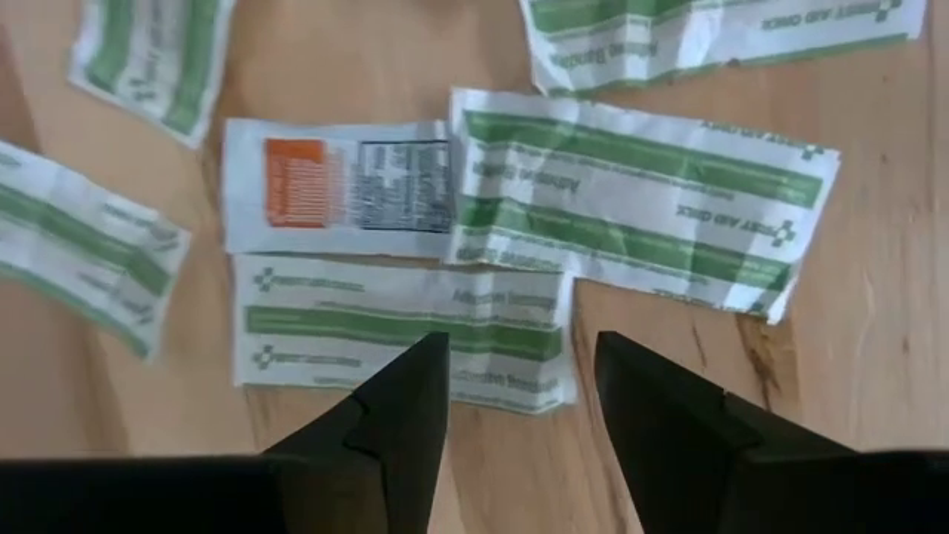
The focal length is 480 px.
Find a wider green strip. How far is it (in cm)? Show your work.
Location: (638, 195)
Opposite edges: (456, 169), (812, 234)
Apparent span = sqrt((812 - 456)^2 + (234 - 169)^2) = 362 px
Actual span: about 8.1 cm
Depth = focal length * actual span / apparent span = 480 * 8.1 / 362 = 10.7 cm
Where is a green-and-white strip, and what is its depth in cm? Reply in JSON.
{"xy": [402, 334], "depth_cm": 11.7}
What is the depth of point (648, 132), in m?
0.11
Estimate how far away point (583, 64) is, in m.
0.10
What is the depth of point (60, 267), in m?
0.12
